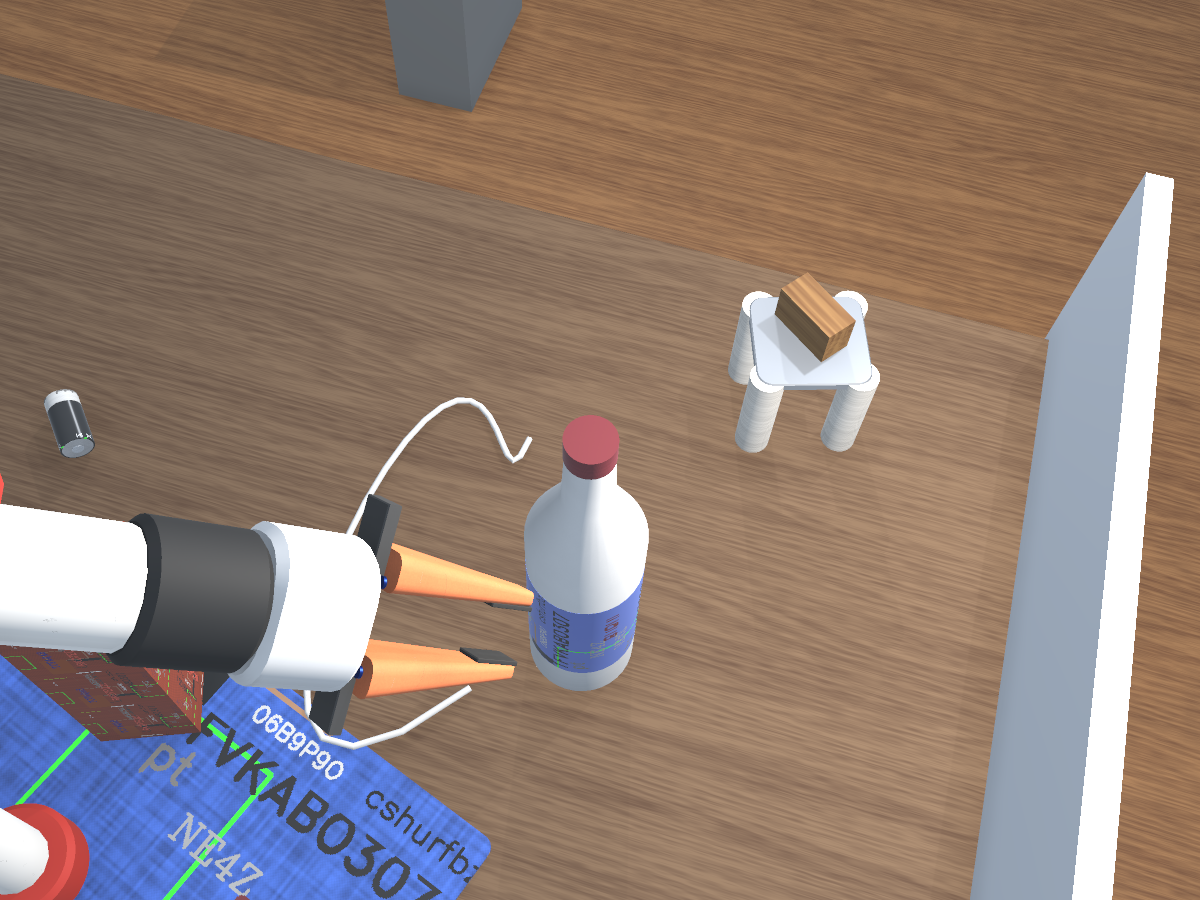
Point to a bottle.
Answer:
(585, 563)

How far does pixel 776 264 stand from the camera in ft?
6.959

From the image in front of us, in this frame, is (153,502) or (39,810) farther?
(153,502)

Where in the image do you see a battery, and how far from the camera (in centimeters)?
(69, 423), 95.3 centimeters

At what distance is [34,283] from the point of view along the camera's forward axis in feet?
3.441

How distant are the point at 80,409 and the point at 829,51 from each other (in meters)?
1.814

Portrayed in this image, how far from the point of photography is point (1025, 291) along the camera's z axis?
2109 millimetres

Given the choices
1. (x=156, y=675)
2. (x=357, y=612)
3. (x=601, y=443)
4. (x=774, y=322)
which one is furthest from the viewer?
(x=774, y=322)

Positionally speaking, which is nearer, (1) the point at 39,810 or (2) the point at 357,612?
(2) the point at 357,612

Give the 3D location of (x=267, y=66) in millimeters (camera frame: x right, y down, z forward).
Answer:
(-631, -727, 2317)

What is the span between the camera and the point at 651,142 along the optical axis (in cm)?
225.1

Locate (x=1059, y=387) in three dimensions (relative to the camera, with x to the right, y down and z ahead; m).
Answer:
(0.364, -0.050, 0.968)

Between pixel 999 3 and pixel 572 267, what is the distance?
1.779 meters

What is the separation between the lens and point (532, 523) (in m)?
0.732

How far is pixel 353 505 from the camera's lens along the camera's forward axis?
3.131 ft

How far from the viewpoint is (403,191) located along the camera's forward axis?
111.1 cm

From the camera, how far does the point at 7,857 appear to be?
0.730 m

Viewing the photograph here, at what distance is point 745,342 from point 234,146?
1.707 ft

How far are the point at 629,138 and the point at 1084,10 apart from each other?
0.994 m
